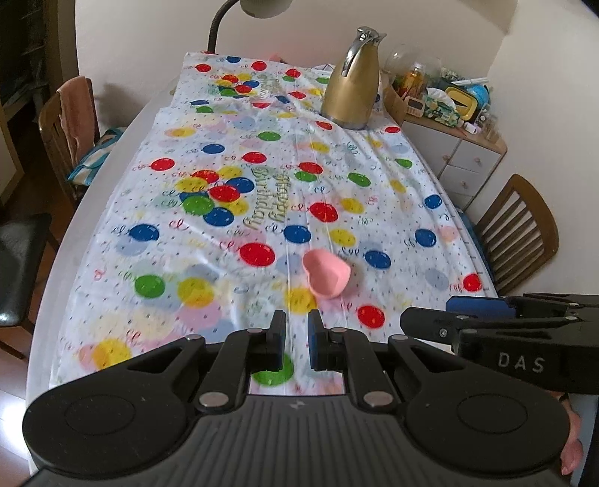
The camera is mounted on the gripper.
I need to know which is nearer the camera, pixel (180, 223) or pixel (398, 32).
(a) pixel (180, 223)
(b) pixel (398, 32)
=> a
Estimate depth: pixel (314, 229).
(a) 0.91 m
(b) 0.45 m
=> b
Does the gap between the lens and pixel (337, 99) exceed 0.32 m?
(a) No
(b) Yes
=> b
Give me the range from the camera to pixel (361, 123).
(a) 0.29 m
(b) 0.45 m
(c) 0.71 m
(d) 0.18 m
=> c
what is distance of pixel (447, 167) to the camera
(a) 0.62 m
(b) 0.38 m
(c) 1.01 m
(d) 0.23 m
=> c
